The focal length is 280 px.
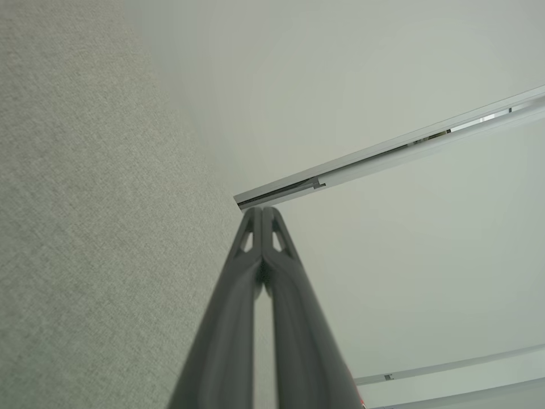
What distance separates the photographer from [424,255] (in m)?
0.911

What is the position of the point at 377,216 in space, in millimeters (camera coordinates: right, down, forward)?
(316, 35, 840)

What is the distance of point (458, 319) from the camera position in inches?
42.10

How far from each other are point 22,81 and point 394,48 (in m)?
0.664

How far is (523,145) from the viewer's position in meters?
0.707

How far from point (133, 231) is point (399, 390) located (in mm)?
1636

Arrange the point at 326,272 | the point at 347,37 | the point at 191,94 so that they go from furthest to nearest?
the point at 326,272
the point at 191,94
the point at 347,37

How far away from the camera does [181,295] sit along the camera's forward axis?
0.806ft

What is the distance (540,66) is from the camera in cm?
60.1

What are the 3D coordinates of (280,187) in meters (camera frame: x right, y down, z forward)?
(0.023, -0.050, 0.804)

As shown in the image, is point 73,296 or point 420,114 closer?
point 73,296

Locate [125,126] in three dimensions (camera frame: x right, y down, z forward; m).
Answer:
(-0.133, -0.070, 0.243)

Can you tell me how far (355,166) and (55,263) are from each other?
0.717 m

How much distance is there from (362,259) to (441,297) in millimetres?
358

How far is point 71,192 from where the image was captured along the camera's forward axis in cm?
17.6

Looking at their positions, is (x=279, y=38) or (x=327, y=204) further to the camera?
(x=327, y=204)

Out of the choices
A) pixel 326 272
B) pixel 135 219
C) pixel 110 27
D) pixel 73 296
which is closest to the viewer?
pixel 73 296

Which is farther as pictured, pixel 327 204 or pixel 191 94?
pixel 327 204

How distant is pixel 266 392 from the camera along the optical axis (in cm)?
32.9

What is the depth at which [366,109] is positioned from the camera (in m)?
0.669

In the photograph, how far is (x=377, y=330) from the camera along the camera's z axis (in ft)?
3.670

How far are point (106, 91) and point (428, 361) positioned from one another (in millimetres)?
1514

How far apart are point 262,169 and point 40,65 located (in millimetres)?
606
